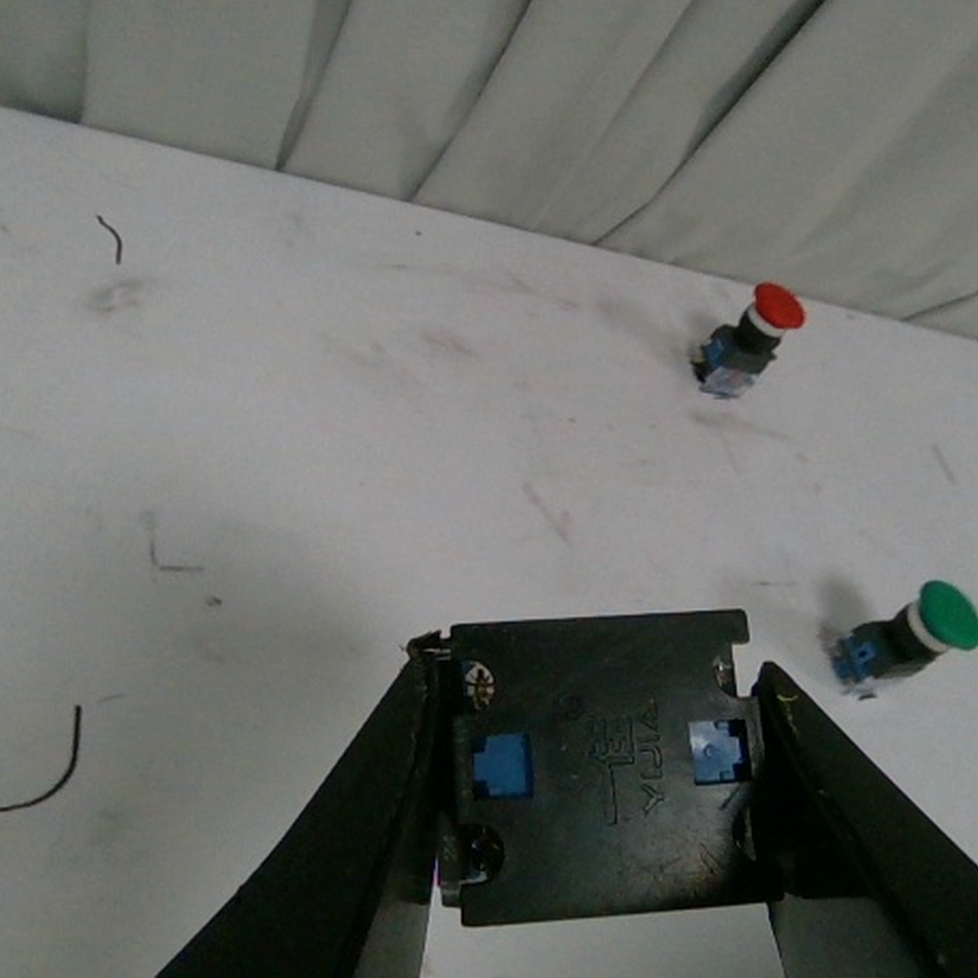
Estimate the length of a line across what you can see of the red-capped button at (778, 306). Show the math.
True size ≈ 3.6 cm
Edges: (754, 290), (802, 322)
Apparent size = √((802 - 754)² + (322 - 290)²) = 58 px
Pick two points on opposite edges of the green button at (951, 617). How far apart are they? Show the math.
True size ≈ 3.7 cm
Edges: (923, 589), (977, 643)
Apparent size = √((977 - 923)² + (643 - 589)²) = 76 px
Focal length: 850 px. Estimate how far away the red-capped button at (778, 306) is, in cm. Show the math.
Depth = focal length × true size / apparent size = 850 × 3.6 / 58 = 52.8 cm
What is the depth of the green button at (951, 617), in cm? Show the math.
Depth = focal length × true size / apparent size = 850 × 3.7 / 76 = 41.4 cm
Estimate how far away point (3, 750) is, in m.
0.28
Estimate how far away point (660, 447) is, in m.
0.52
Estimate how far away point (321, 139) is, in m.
0.49
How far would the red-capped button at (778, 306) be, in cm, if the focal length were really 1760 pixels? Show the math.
Depth = focal length × true size / apparent size = 1760 × 3.6 / 58 = 109.2 cm
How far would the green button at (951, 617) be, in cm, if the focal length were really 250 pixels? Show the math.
Depth = focal length × true size / apparent size = 250 × 3.7 / 76 = 12.2 cm
